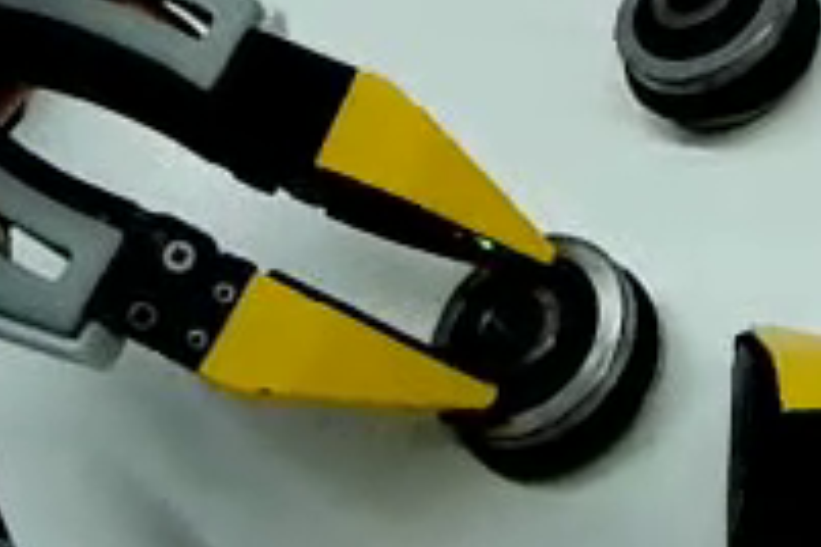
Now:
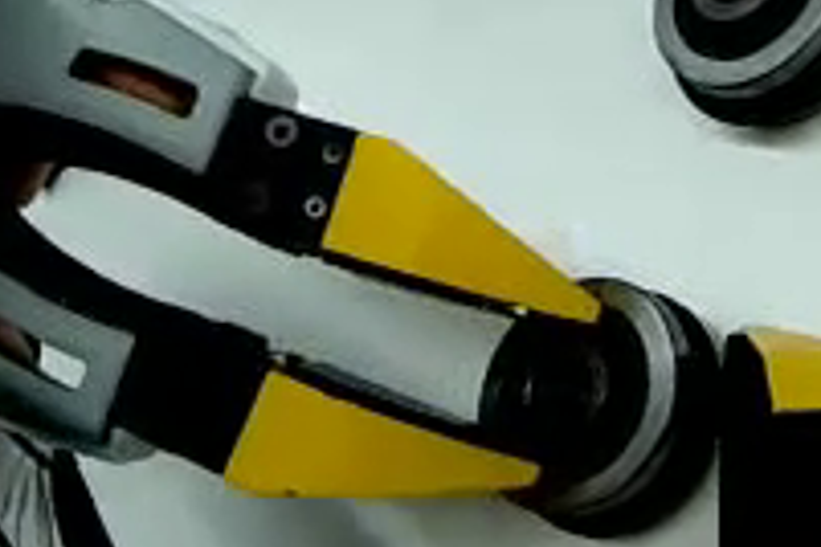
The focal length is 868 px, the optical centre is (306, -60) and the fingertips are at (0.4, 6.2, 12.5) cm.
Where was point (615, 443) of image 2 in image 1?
[553, 384]
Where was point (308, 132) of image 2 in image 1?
[311, 64]
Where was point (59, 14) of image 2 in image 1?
out of view
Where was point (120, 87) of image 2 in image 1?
[136, 8]
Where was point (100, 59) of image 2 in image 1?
out of view
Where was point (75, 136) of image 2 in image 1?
[82, 48]
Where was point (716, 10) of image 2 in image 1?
[672, 19]
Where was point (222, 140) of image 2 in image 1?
[231, 62]
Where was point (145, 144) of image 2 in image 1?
[155, 58]
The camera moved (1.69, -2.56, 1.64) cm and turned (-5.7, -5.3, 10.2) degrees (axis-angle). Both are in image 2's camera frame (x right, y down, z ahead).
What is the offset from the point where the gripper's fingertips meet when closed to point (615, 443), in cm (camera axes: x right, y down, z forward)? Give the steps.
Match in image 1: (553, 384)
Lens distortion: too large to triangulate
Depth: about 10.6 cm
Right of the camera: about 4.5 cm
Down from the camera: about 7.4 cm
From the fingertips = (right, down, depth) - fingertips = (4.5, 7.4, 10.6) - (0.4, 6.2, 12.5) = (4.1, 1.2, -1.9) cm
If I closed now, would that point be between the fingertips? maybe
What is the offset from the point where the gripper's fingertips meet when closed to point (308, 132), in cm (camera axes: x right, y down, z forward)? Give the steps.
Match in image 1: (311, 64)
Lens distortion: small
Corrected for the turn = (311, 64) rotated by (5.7, 5.3, -10.2) degrees = (405, -32)
Shift in y = -32 - 132 = -164 px
Pixels from centre = -32 - (-60) = 28 px
Depth = (focal length * move down - pixels from centre * move ahead) / shift = (868 * (-2.56) - 28 * 1.64) / (-164) = (-2222.08 - 45.92) / (-164) = -2268 / (-164) = 13.8 cm
Right of the camera = (x - centre x) * depth / focal length = (308 - 306) * 13.8 / 868 = 0.0 cm
Down from the camera = (y - centre y) * depth / focal length = (132 - (-60)) * 13.8 / 868 = 3.1 cm
From the fingertips = (right, down, depth) - fingertips = (0.0, 3.1, 13.8) - (0.4, 6.2, 12.5) = (-0.4, -3.1, 1.3) cm
If I closed now, would that point be between the fingertips? no
